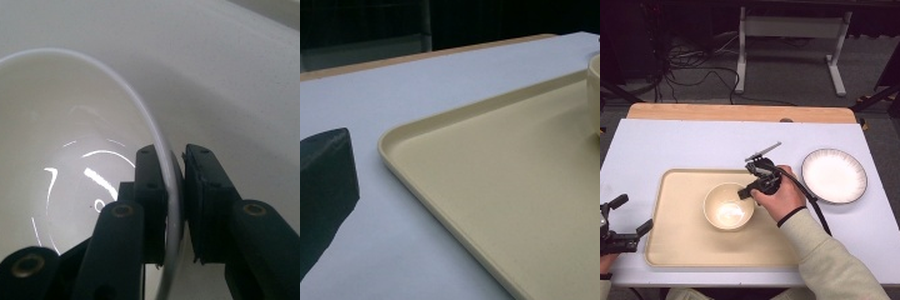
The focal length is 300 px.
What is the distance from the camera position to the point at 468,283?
0.475 feet

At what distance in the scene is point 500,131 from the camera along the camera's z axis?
0.27 meters

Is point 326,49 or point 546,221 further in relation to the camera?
point 326,49

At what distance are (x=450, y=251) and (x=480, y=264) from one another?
1.8 cm

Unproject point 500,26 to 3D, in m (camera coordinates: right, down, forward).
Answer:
(0.303, -0.736, 1.736)

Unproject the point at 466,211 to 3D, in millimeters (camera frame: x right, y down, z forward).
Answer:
(11, 39, 187)

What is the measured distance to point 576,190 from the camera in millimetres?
199

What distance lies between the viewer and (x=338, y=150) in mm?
78

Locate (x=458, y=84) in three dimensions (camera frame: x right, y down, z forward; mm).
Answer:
(12, -84, 383)

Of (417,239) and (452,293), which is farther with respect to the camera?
(417,239)

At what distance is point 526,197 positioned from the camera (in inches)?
7.70

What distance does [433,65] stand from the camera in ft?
1.47

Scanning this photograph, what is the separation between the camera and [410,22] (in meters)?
1.86

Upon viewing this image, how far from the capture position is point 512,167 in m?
0.23

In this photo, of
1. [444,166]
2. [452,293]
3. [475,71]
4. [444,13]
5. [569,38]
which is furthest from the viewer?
[444,13]

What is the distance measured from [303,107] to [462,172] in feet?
0.66

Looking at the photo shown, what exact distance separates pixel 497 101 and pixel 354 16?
64.08 inches

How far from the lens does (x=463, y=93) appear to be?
1.178ft

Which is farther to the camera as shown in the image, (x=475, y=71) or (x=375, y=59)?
(x=375, y=59)

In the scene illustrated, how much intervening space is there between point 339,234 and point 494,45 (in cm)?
55.9

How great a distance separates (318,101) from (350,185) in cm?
28.8

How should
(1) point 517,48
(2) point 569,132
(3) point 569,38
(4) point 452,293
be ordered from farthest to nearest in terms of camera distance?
1. (3) point 569,38
2. (1) point 517,48
3. (2) point 569,132
4. (4) point 452,293
